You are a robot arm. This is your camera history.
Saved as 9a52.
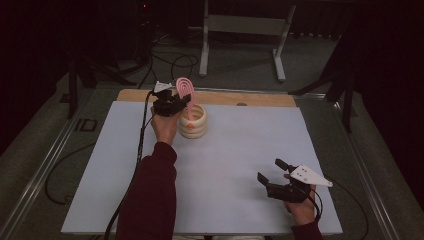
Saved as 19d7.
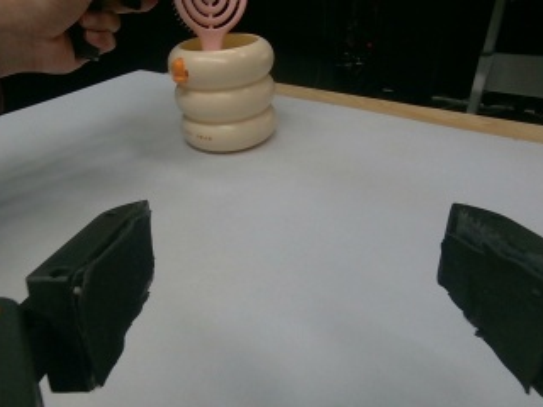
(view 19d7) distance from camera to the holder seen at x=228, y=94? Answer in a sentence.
The holder seen at x=228, y=94 appears at a camera distance of 338 mm.
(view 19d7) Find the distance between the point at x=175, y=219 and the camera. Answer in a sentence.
The distance between the lens and the point at x=175, y=219 is 288 mm.
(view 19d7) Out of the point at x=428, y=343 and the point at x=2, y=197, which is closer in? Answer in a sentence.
Looking at the point at x=428, y=343 and the point at x=2, y=197, the camera sits closer to the point at x=428, y=343.
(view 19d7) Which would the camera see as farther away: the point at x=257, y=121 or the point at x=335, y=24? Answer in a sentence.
Ranking the point at x=257, y=121 and the point at x=335, y=24 by depth, the farther comes out as the point at x=335, y=24.
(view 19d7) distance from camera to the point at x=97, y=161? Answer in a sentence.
The depth at the point at x=97, y=161 is 376 mm.
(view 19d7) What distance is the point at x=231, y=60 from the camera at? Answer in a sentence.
The distance from the camera to the point at x=231, y=60 comes out to 321 mm.
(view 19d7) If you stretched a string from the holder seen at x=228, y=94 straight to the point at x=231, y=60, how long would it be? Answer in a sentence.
The distance from the holder seen at x=228, y=94 to the point at x=231, y=60 is 30 mm.
